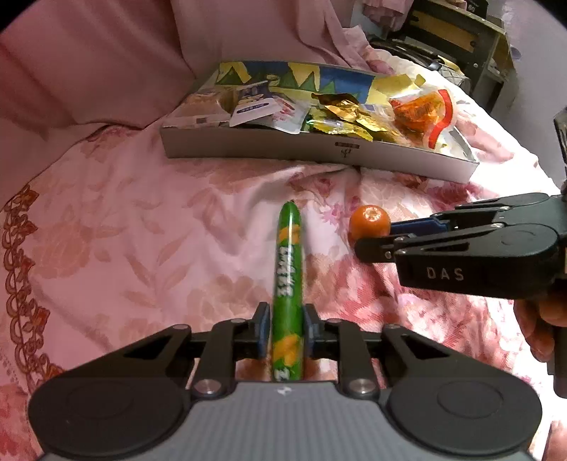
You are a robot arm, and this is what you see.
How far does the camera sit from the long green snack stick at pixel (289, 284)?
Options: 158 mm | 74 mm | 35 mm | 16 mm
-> 158 mm
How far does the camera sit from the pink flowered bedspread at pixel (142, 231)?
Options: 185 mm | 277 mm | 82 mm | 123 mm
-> 185 mm
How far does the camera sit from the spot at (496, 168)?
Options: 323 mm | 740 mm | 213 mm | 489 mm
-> 323 mm
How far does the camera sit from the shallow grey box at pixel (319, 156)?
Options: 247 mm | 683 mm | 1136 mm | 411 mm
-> 247 mm
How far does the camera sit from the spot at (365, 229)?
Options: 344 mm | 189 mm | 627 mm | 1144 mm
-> 189 mm
